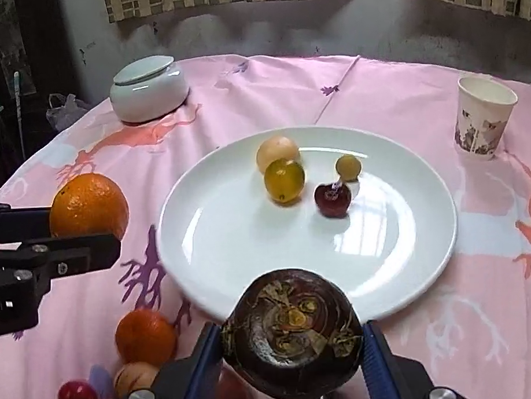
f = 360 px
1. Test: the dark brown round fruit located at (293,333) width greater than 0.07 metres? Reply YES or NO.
NO
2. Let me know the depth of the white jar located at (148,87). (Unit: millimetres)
490 millimetres
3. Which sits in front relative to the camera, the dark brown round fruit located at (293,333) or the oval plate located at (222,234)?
The dark brown round fruit
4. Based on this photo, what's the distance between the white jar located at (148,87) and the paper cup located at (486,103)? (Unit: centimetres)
47.4 centimetres
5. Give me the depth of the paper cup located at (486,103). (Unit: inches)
12.3 inches
